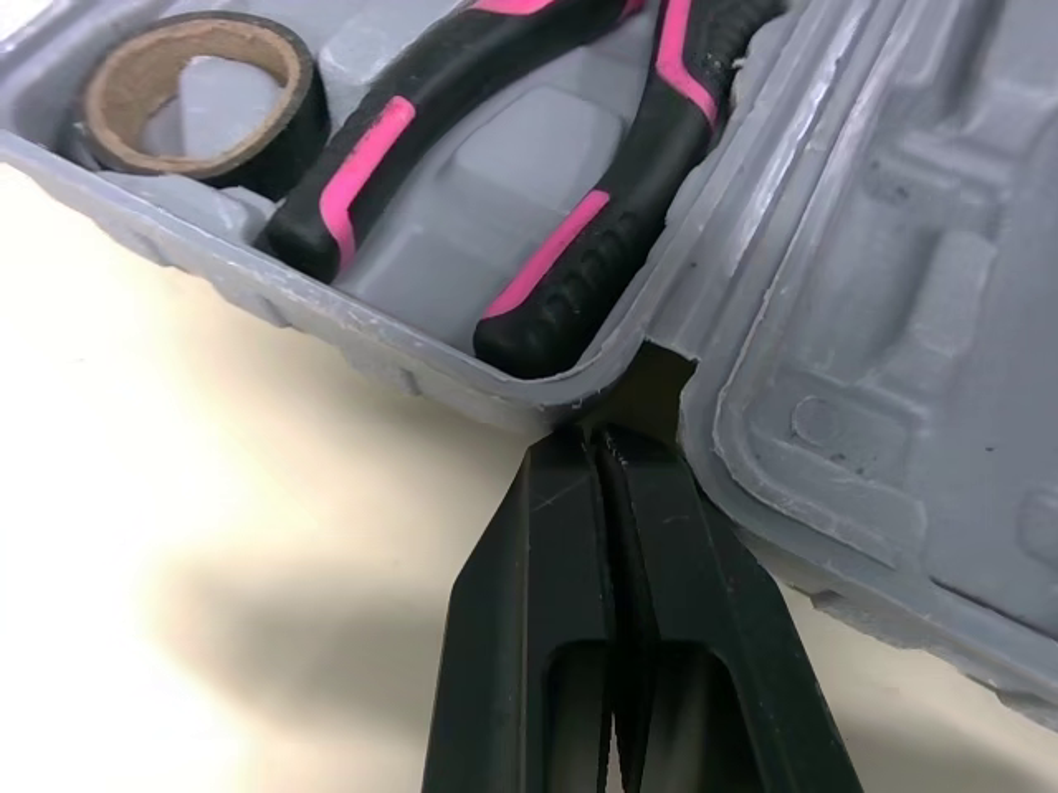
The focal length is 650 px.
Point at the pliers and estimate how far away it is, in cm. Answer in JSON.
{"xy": [538, 329], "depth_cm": 8.8}
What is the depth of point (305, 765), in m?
0.085
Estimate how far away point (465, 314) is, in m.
0.100
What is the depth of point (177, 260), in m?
0.099
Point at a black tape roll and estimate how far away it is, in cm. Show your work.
Position in the image: (129, 86)
Edge pixels: (92, 76), (329, 119)
Span in pixels = sqrt((329 - 92)^2 + (119 - 76)^2) = 241 px
True span ≈ 3.8 cm
Distance = focal length * true span / span in pixels = 650 * 3.8 / 241 = 10.2 cm
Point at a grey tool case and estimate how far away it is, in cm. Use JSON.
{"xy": [850, 271], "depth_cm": 10.5}
